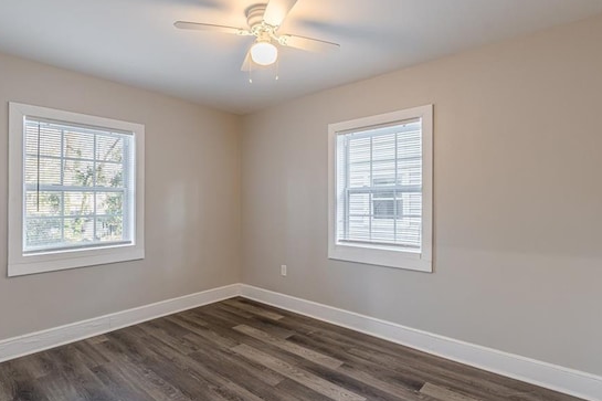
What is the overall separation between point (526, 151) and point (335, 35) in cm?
163

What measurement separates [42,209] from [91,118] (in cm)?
93

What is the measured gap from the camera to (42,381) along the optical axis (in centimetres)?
272

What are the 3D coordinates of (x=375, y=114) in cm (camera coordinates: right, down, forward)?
(70, -81, 357)

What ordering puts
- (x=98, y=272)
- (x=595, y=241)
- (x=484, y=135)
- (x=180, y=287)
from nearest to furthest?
(x=595, y=241)
(x=484, y=135)
(x=98, y=272)
(x=180, y=287)

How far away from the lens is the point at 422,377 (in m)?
2.77

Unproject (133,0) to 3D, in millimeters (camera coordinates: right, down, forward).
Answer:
(-1045, -1243, 2397)

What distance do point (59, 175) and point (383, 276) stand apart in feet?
10.2

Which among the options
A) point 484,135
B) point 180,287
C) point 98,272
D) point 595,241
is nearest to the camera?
point 595,241

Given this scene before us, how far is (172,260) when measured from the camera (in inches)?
167

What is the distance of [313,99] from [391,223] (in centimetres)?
159

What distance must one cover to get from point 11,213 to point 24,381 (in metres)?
1.32

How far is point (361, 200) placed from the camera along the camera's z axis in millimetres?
3753

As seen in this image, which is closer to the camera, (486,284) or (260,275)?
(486,284)

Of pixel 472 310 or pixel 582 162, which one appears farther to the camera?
pixel 472 310

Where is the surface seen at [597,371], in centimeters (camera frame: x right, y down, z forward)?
(197, 114, 247)

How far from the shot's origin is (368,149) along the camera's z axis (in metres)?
3.70

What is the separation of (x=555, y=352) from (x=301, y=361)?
184cm

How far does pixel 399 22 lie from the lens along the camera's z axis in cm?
262

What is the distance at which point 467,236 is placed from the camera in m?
3.02

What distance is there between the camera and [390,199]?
353cm

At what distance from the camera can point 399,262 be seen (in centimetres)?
339
